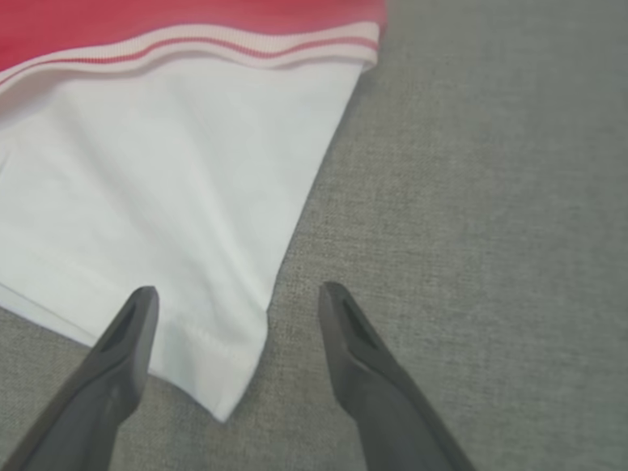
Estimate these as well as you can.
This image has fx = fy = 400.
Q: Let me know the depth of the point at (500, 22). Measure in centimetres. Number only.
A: 17.1
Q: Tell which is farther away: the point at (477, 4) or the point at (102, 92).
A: point at (477, 4)
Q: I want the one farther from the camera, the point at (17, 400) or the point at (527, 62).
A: point at (527, 62)
